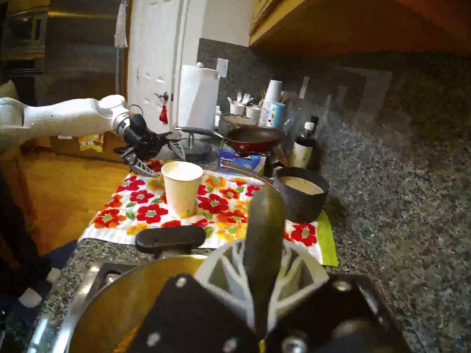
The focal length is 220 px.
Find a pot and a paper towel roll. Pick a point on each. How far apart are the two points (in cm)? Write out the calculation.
Pot: at (303, 207), depth ≈ 53.9 cm
Paper towel roll: at (200, 83), depth ≈ 84.4 cm
Offset in the image plane ≈ 55.8 cm
Depth offset = 84.4 − 53.9 = 30.5 cm
Total distance = √(offset in the image plane² + depth offset²) = √(55.8² + 30.5²) = 63.6 cm
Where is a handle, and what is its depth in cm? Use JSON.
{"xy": [226, 164], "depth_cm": 55.7}
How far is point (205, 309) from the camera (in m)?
0.061
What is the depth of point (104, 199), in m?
1.760
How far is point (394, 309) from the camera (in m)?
0.383
